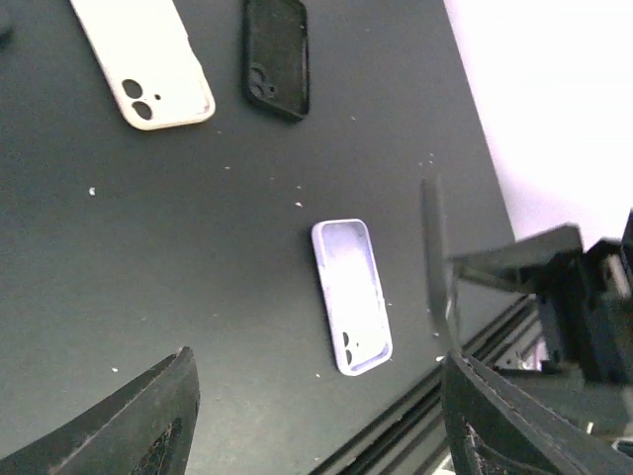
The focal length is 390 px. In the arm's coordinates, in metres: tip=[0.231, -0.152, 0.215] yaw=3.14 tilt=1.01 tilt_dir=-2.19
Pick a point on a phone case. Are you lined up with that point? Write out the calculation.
Phone case: at (275, 24)
Spot straight below the gripper: (100, 368)
Gap right in the picture ≈ 0.104 m
Gap up in the picture ≈ 0.339 m
Picture right, in the arm's axes = (cos(yaw), sin(yaw)) = (cos(3.14), sin(3.14)) = (-1.000, 0.002)
Picture up, in the arm's axes = (-sin(yaw), cos(yaw)) = (-0.002, -1.000)
Move = gap right * picture right + gap up * picture up = 0.104 * (-1.000, 0.002) + 0.339 * (-0.002, -1.000) = (-0.105, -0.339) m
New position = tip + move = (0.231, -0.152) + (-0.105, -0.339) = (0.126, -0.491) m
Distance to move = sqrt((-0.105)^2 + (-0.339)^2) = 0.355 m
Lined up (within 0.02 m)? 0.355 >= 0.02, so no
